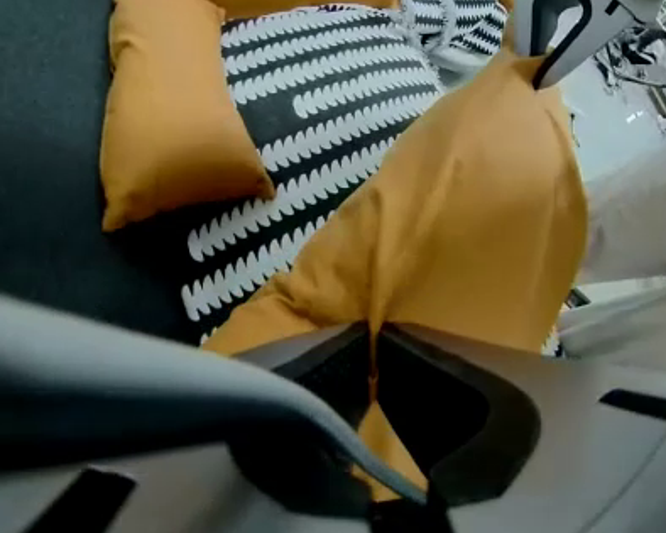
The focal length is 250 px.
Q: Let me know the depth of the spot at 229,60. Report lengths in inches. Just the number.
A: 12.7
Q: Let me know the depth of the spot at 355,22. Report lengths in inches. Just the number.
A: 13.9
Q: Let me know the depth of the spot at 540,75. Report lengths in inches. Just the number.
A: 5.2
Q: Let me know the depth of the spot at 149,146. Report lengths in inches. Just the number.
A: 8.4
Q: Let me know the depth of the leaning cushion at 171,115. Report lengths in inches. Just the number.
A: 8.7
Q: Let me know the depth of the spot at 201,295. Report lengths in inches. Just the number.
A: 12.6
